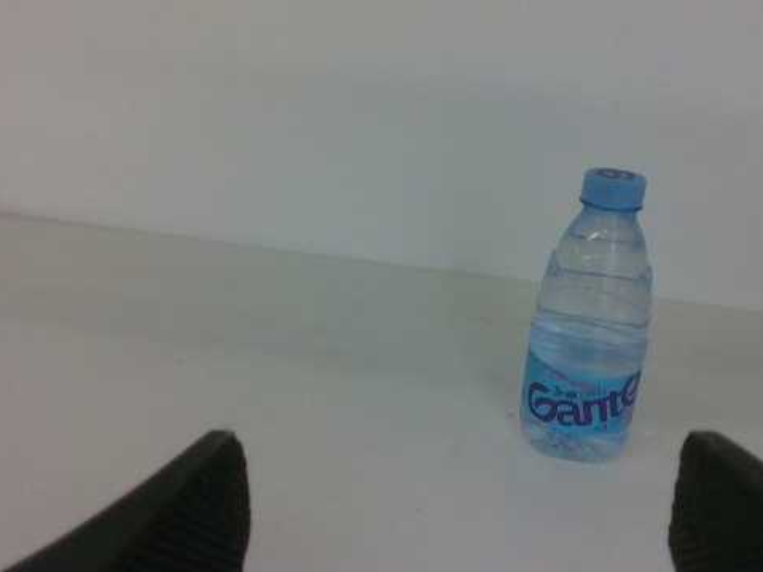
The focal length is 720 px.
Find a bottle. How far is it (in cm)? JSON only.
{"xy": [593, 309], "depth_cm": 37.6}
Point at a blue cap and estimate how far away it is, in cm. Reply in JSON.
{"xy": [614, 187], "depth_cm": 35.1}
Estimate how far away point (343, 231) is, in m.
0.68
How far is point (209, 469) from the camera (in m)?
0.10
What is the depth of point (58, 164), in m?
0.71
